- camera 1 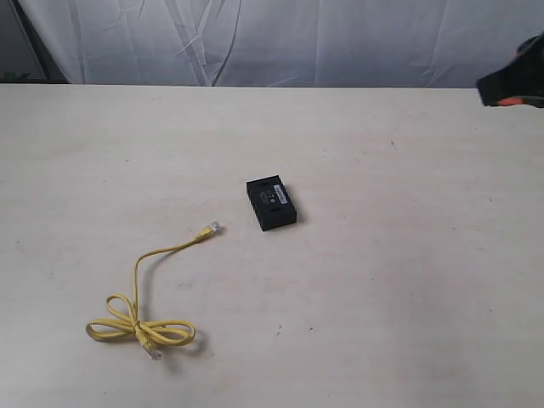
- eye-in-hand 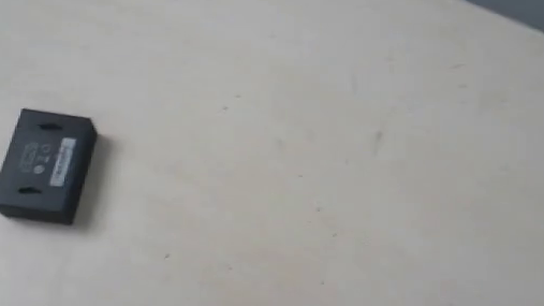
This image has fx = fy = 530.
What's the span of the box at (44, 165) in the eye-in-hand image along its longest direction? approximately 85 mm
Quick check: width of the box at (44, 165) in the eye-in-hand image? approximately 60 mm
